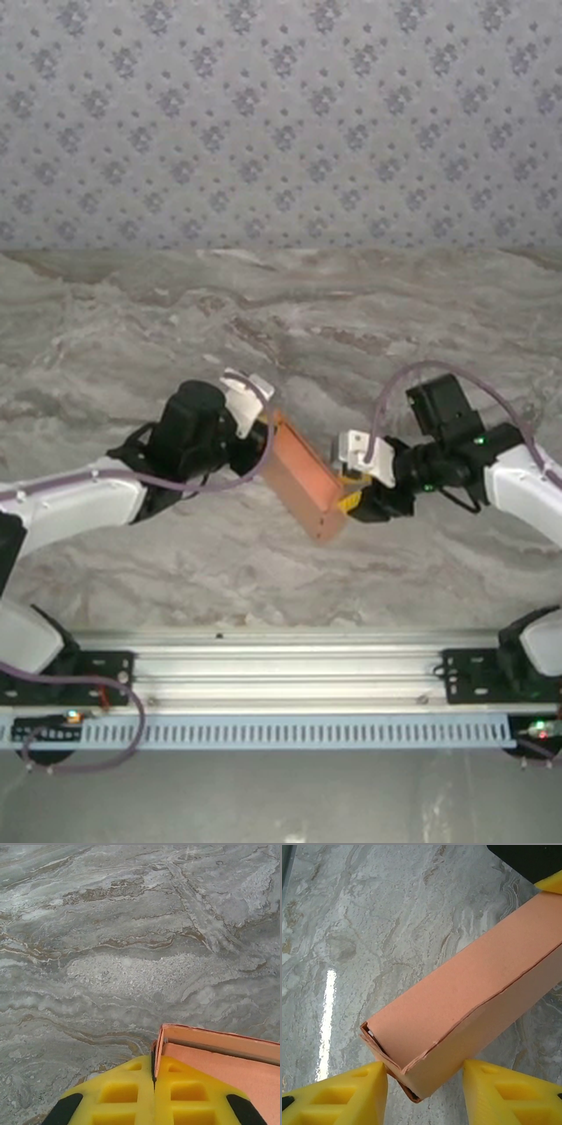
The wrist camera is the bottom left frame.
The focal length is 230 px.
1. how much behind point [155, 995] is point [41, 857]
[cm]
12.5 centimeters.
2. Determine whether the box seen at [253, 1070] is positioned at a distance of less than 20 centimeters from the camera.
Yep.
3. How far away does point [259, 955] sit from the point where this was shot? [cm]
26.7 centimeters.
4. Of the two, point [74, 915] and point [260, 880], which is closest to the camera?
Point [74, 915].
